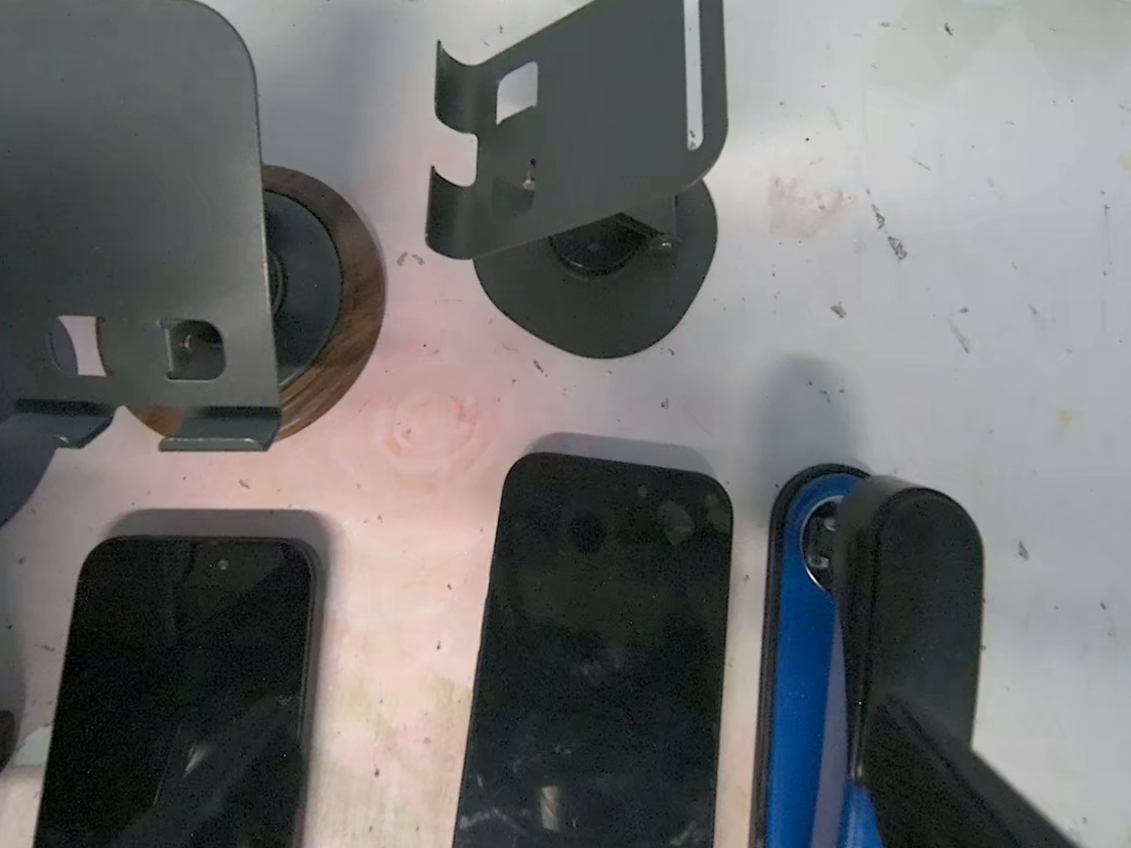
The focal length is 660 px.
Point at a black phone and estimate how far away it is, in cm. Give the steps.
Pixel: (592, 737)
Edges: (474, 679), (721, 704)
Apparent size = √((721 - 474)² + (704 - 679)²) = 248 px
Actual size ≈ 7.2 cm
Depth = focal length × actual size / apparent size = 660 × 7.2 / 248 = 19.2 cm
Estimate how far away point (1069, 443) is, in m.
0.22
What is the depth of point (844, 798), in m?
0.15
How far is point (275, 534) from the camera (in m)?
0.21
